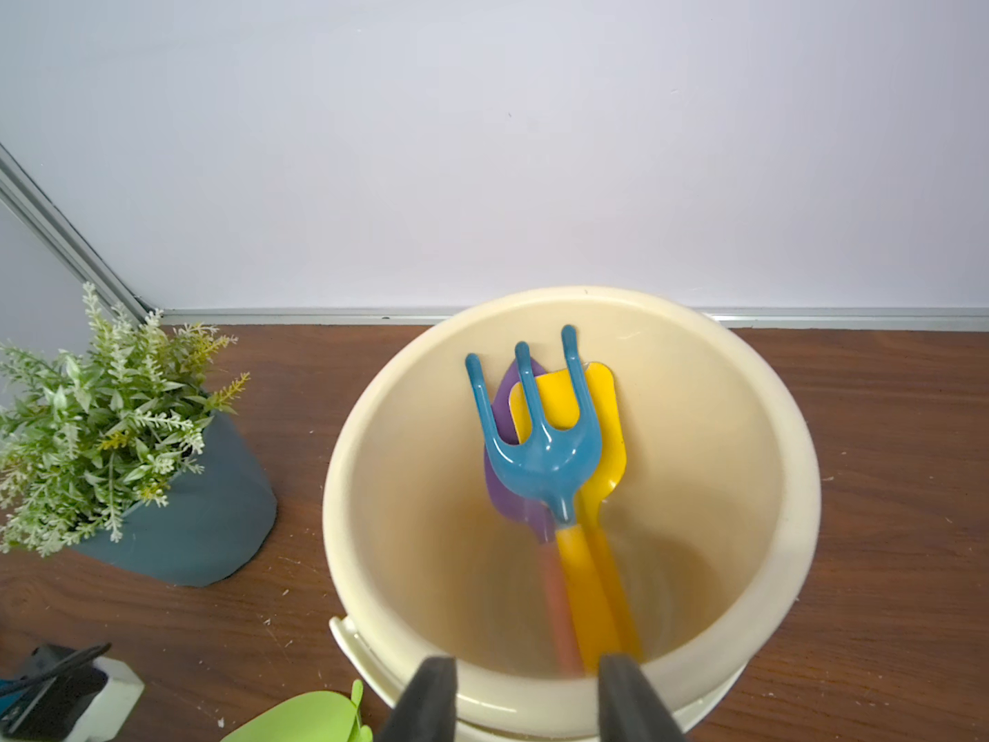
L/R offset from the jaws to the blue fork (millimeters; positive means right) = +23
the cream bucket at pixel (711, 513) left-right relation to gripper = right
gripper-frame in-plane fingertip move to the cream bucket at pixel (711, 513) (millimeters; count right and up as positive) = +110, -68
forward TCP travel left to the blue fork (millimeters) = 174
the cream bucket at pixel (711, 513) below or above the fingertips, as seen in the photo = above
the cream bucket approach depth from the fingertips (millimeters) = 140
